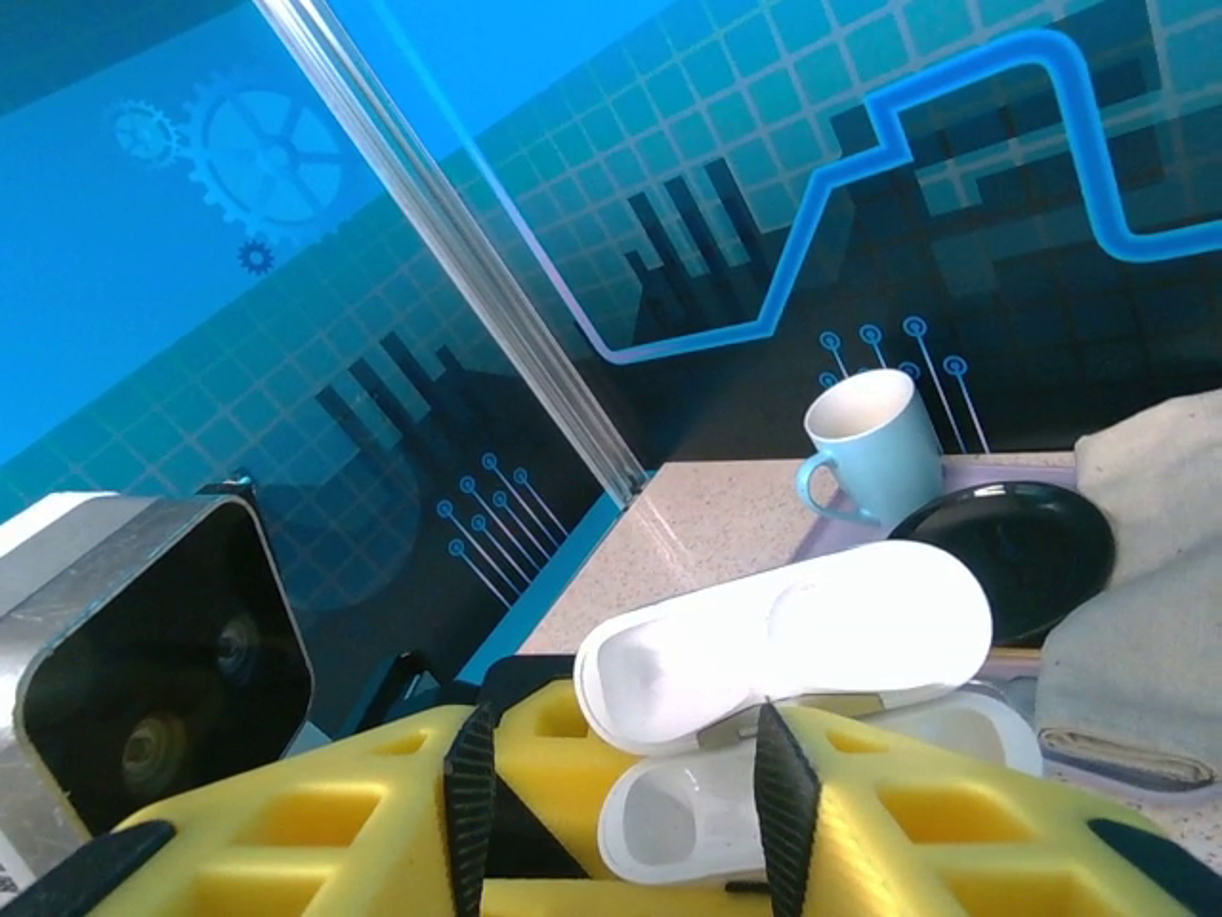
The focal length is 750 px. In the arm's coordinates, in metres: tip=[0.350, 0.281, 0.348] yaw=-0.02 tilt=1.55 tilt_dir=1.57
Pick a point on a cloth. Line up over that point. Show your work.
Cloth: at (1131, 673)
Where the gripper would land: (701, 834)
Gap right in the picture ≈ 0.120 m
Gap up in the picture ≈ 0.211 m
Picture right, in the arm's axes = (cos(yaw), sin(yaw)) = (cos(-0.02), sin(-0.02)) = (1.000, -0.020)
Picture up, in the arm's axes = (-sin(yaw), cos(yaw)) = (0.020, 1.000)
Move = gap right · picture right + gap up · picture up = 0.120 · (1.000, -0.020) + 0.211 · (0.020, 1.000) = (0.124, 0.209) m
New position = tip + move = (0.350, 0.281) + (0.124, 0.209) = (0.474, 0.490) m
Distance to move = √(0.124² + 0.209²) = 0.243 m
Lined up to begin with (within 0.02 m)? 0.243 ≥ 0.02, so no
